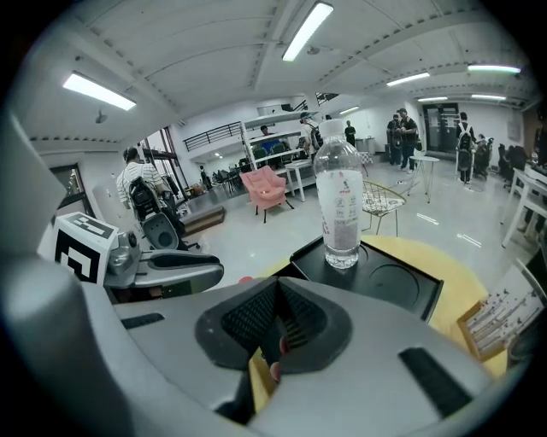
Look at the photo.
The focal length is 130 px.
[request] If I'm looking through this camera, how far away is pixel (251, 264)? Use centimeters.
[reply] 146 centimeters
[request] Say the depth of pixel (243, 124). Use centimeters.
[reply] 227 centimeters
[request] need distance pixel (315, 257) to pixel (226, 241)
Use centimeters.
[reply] 203 centimeters
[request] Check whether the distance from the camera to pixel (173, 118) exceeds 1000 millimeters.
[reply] yep
